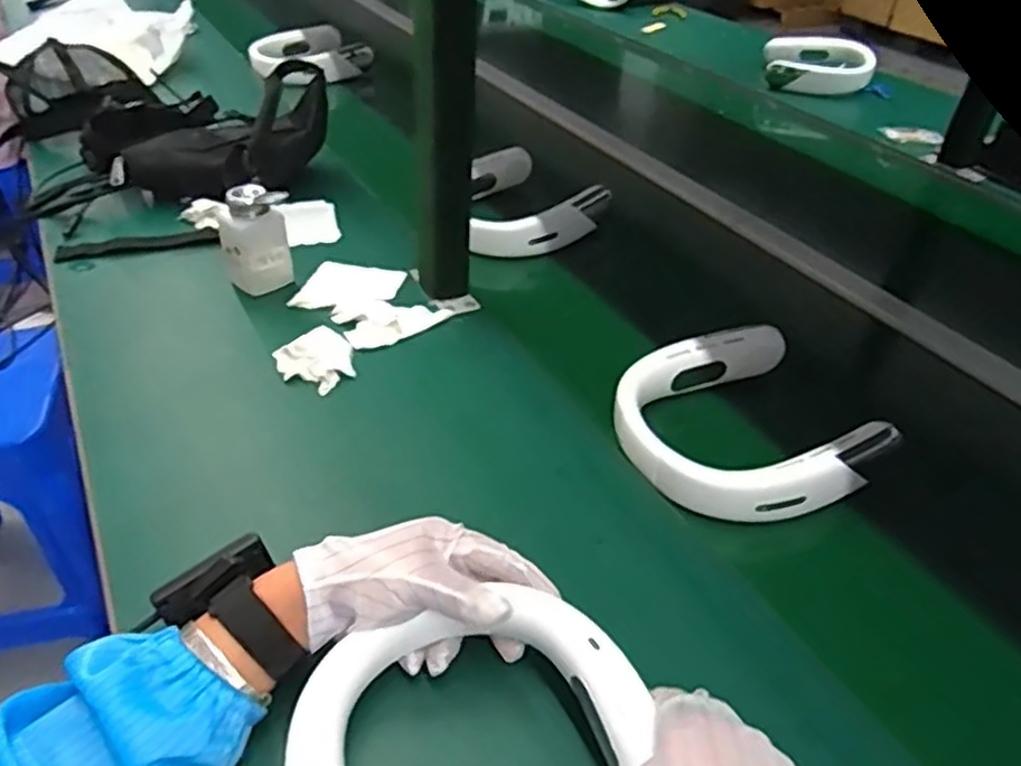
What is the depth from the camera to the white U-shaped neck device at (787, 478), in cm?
63.0
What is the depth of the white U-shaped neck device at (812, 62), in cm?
149.4
